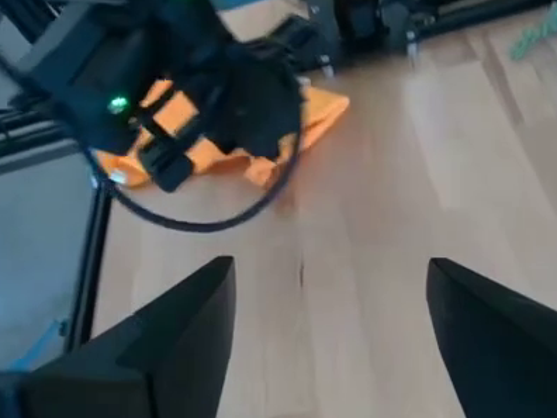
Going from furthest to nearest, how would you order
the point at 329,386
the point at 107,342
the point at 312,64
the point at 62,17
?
the point at 312,64 → the point at 329,386 → the point at 62,17 → the point at 107,342

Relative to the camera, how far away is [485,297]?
0.262 feet

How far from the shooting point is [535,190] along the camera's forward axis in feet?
1.381

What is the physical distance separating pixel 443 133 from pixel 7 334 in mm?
1402

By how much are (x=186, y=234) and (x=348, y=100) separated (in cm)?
24.3

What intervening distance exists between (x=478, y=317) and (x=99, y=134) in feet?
0.846

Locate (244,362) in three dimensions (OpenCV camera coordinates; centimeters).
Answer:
(-3.1, 13.8, 41.4)

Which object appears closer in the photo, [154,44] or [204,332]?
[204,332]

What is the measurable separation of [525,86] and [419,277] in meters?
0.253

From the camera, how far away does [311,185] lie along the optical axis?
50.0 cm

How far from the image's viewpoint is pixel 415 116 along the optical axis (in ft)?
1.671

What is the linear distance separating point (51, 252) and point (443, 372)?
4.715 feet

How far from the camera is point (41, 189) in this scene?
1.688m

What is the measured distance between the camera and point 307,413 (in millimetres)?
375

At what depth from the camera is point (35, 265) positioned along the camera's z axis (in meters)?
1.492

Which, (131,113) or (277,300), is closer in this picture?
(131,113)

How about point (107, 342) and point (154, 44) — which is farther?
point (154, 44)

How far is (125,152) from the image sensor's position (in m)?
0.307

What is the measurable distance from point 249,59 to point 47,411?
308 millimetres

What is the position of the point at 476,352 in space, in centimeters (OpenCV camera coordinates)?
(3.6, 2.6, 8.2)

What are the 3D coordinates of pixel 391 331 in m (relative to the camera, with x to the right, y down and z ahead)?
(0.097, 0.105, 0.391)

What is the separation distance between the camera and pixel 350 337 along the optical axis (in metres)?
0.399

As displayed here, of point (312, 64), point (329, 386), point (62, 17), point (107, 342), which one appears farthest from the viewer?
point (312, 64)
